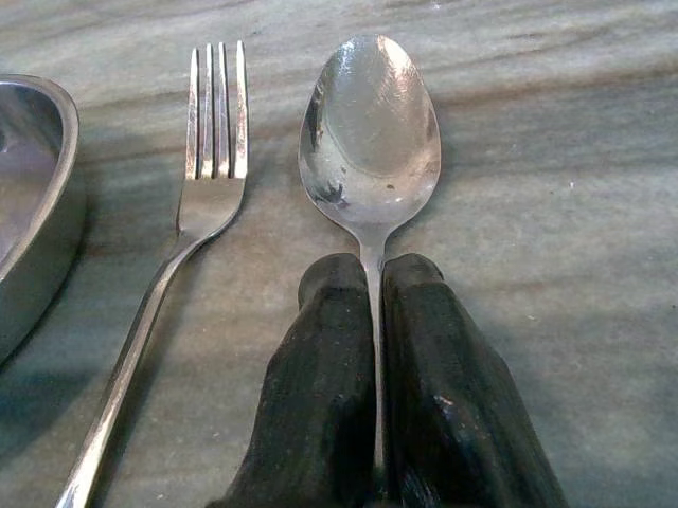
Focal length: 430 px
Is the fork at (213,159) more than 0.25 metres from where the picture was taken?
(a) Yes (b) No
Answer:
b
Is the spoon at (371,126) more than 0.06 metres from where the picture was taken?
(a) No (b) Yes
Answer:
b
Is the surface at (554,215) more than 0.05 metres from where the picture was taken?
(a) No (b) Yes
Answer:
b
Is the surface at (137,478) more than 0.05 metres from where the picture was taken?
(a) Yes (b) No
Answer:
a
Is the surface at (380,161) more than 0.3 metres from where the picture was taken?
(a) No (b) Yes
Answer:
a
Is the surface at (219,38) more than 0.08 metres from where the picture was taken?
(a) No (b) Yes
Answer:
b
